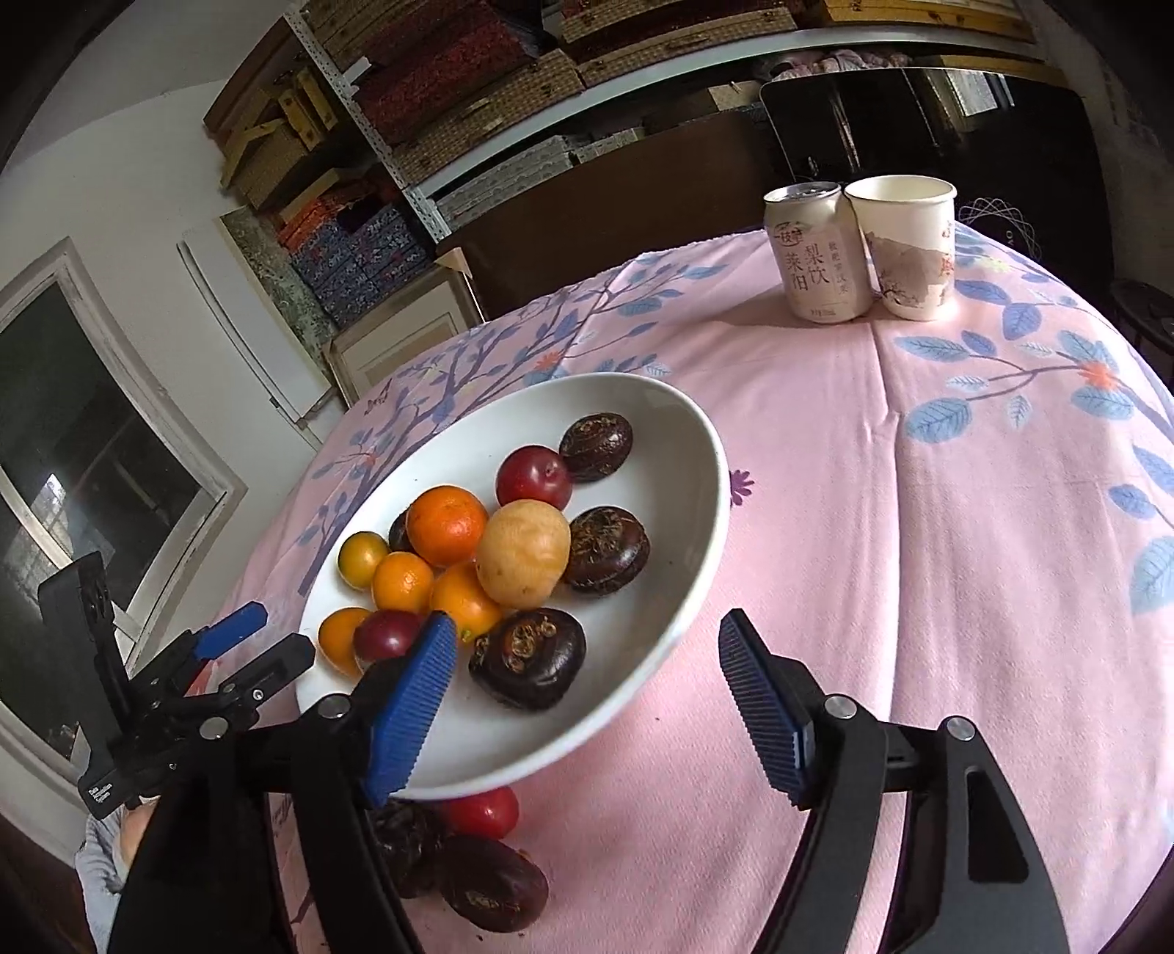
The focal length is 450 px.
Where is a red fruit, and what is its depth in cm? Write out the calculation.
Position in the image: (532, 472)
Edge pixels: (498, 473), (571, 479)
Size in the image = √((571 − 498)² + (479 − 473)²) = 73 px
Real size ≈ 3.6 cm
Depth = focal length × real size / size in the image = 450 × 3.6 / 73 = 22.2 cm
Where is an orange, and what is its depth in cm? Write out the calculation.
Position in the image: (446, 518)
Edge pixels: (429, 562), (458, 487)
Size in the image = √((458 − 429)² + (562 − 487)²) = 80 px
Real size ≈ 4.2 cm
Depth = focal length × real size / size in the image = 450 × 4.2 / 80 = 23.6 cm
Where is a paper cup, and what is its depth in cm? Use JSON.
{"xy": [902, 213], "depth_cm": 16.4}
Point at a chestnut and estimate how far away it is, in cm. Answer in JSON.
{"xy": [527, 660], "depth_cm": 15.3}
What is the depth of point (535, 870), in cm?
10.7
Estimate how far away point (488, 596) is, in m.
0.180
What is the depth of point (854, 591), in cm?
14.2
